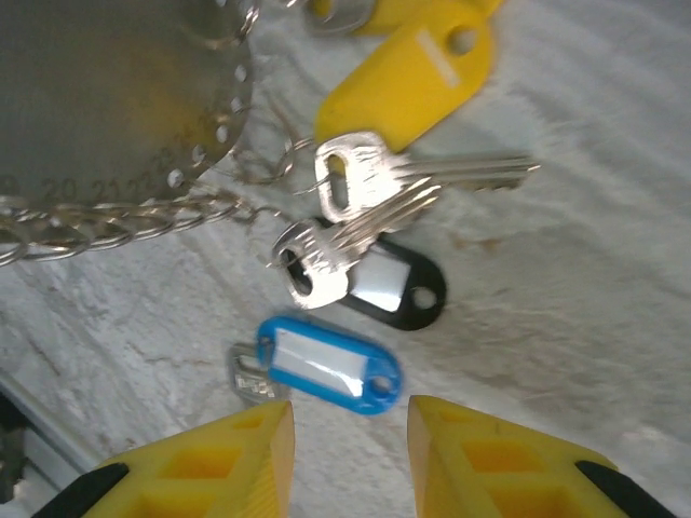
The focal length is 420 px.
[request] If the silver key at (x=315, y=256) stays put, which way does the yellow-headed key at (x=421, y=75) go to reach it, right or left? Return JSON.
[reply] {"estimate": "left"}
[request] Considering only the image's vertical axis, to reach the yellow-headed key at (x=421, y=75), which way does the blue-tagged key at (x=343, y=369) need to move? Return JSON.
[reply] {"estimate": "up"}
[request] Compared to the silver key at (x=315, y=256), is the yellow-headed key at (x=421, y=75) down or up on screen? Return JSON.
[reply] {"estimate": "up"}
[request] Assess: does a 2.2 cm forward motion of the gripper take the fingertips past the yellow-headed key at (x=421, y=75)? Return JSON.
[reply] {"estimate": false}
